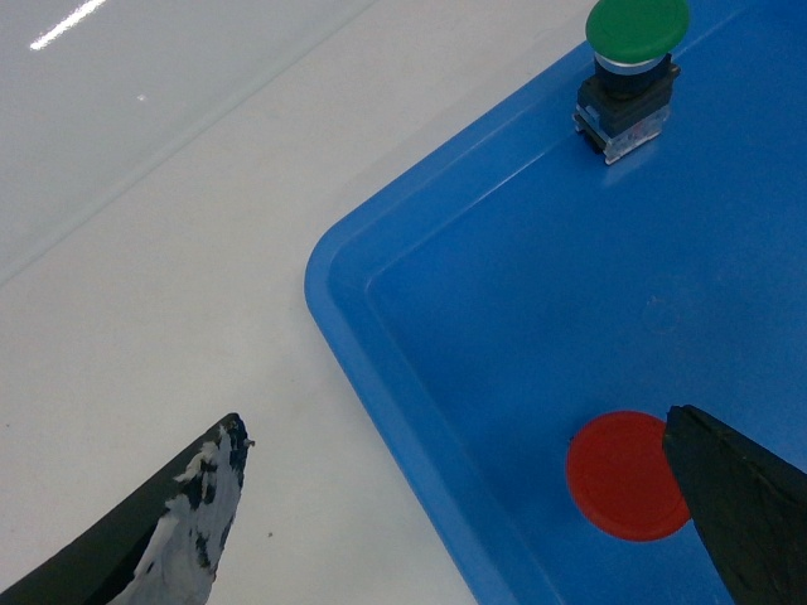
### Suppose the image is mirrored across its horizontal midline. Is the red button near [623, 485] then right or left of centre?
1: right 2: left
1

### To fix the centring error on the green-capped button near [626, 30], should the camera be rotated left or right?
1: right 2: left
1

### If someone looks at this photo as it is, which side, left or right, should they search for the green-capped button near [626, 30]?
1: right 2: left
1

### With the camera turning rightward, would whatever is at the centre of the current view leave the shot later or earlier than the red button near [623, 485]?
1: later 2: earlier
2

